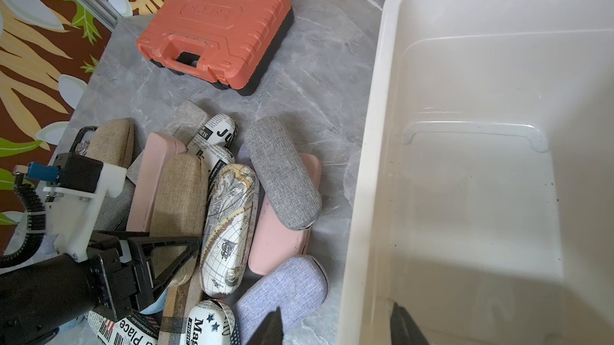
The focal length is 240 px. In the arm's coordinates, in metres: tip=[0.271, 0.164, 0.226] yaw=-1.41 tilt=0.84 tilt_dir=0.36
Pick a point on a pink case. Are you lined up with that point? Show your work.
Pink case: pixel (278, 242)
Going straight down, the gripper lands at: (346, 313)
Offset right in the picture ≈ -0.111 m
Offset up in the picture ≈ 0.061 m
Picture right, in the arm's axes = (cos(yaw), sin(yaw)) = (cos(-1.41), sin(-1.41)) = (0.160, -0.987)
Picture up, in the arm's axes = (-sin(yaw), cos(yaw)) = (0.987, 0.160)
Move = offset right * picture right + offset up * picture up = -0.111 * (0.160, -0.987) + 0.061 * (0.987, 0.160) = (0.042, 0.119) m
Goal = tip + move = (0.271, 0.164) + (0.042, 0.119) = (0.313, 0.283) m
Distance to move = sqrt(0.042^2 + 0.119^2) = 0.126 m
Lined up (within 0.02 m)? 0.126 >= 0.02, so no
